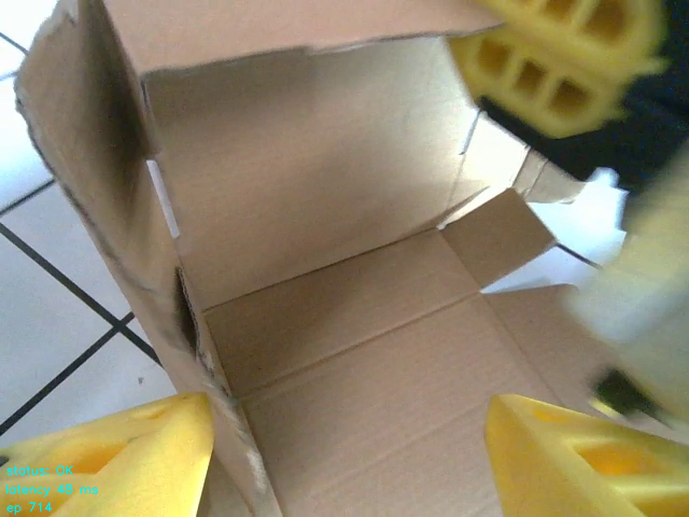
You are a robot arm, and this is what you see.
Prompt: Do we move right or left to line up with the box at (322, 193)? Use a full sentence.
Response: To center on the box at (322, 193), the arm must translate left.

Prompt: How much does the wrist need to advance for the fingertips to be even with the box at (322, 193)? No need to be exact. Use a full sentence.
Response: Depth-wise, along the approach, the box at (322, 193) lies in front of the fingers by 0.12 metres.

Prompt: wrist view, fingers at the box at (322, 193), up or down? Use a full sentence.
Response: For the fingers to point right at the box at (322, 193), the wrist-cam view says move up.

